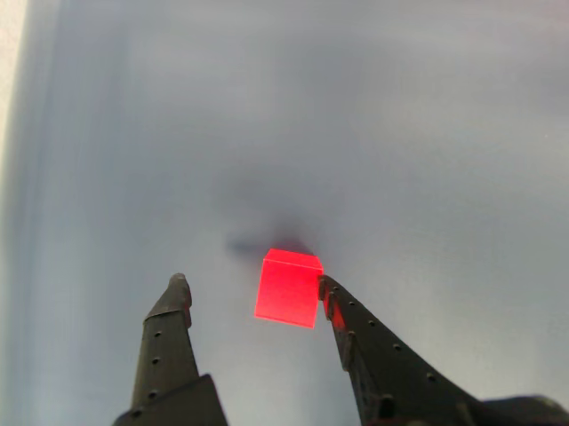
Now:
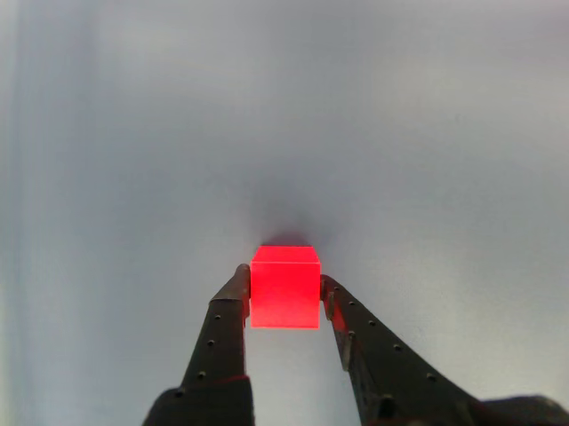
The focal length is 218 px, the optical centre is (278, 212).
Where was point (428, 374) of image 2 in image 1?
on the gripper
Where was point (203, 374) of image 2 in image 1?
on the gripper
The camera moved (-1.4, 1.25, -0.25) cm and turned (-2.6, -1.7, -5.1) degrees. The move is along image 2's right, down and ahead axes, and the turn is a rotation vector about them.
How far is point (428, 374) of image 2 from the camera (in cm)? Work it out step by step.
Same point in image 1: it moves with the camera, so can't triangulate
Depth: about 6.3 cm
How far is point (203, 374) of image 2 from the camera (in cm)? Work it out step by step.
Same point in image 1: it moves with the camera, so can't triangulate
Depth: about 6.4 cm
